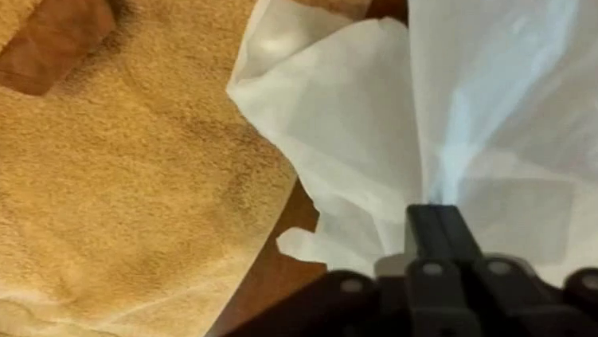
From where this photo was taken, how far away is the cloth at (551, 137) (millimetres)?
It's roughly 166 millimetres from the lens.

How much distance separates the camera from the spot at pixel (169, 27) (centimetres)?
Estimated at 23.8 centimetres.

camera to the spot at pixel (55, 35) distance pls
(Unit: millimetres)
About 223 millimetres from the camera.

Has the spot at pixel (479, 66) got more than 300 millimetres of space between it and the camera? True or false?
false

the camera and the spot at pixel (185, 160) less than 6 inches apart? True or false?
false

